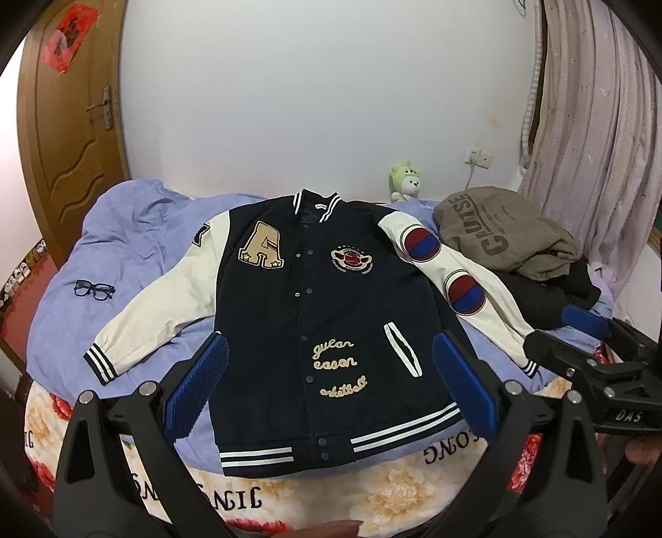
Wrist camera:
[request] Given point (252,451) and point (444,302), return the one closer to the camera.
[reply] point (252,451)
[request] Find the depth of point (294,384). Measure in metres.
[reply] 0.400 m
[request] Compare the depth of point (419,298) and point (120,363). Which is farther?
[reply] point (419,298)
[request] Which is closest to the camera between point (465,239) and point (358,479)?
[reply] point (358,479)
